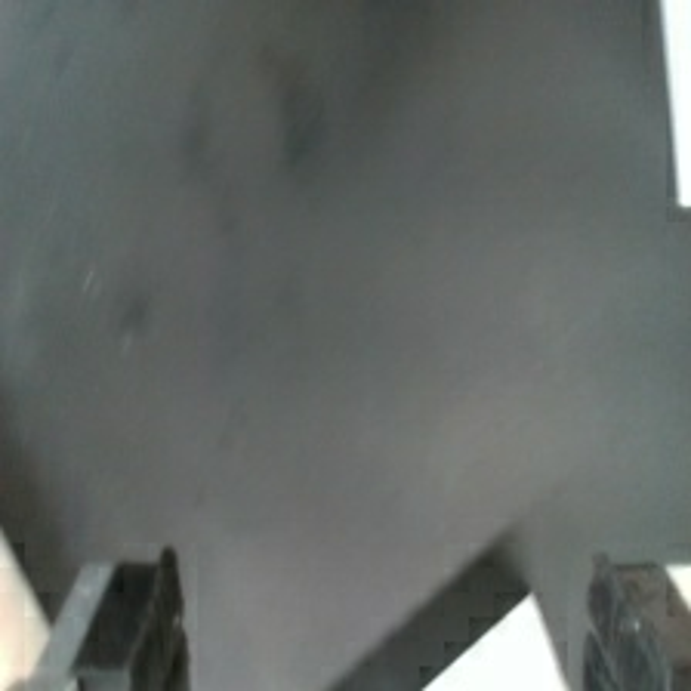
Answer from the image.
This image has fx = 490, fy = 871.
estimated depth of pixel (525, 522) (inches) ... 6.9
distance from camera to pixel (387, 140) (inches) ... 5.9
lens-to-pixel (214, 214) distance (inches) ... 5.9
distance from camera to pixel (476, 279) (inches) ... 6.3
depth to pixel (16, 501) (inches) ... 6.5
